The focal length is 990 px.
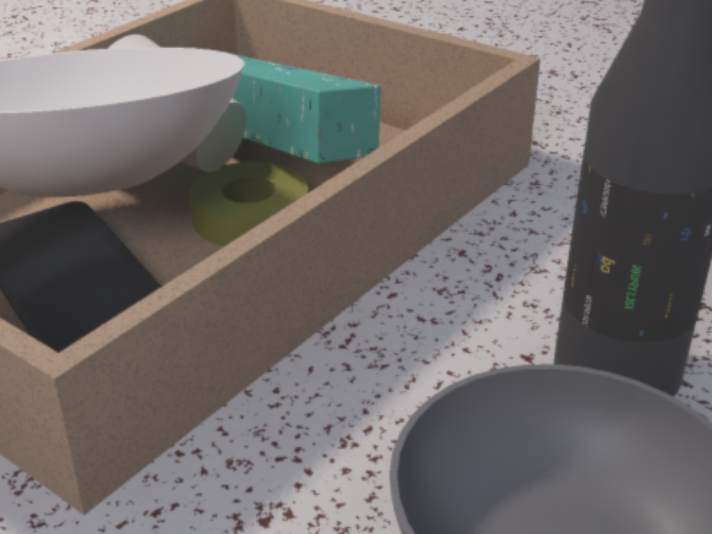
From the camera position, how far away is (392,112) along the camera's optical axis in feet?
2.285

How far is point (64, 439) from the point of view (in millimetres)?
387

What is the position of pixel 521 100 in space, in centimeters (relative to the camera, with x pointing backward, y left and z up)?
(-61.7, -10.2, 10.3)

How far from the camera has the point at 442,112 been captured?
1.824ft

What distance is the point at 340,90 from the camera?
560 millimetres

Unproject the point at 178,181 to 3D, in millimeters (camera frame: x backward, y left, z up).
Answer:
(-638, 115, 56)

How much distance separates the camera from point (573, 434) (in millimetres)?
429

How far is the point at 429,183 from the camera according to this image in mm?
556

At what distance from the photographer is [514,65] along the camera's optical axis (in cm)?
60.9

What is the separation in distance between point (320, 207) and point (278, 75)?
0.528 feet

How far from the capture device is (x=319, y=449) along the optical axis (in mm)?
443

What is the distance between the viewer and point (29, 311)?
507mm

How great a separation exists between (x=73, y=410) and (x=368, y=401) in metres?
0.146

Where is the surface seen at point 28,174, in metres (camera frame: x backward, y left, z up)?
(-0.457, 0.154, 0.044)
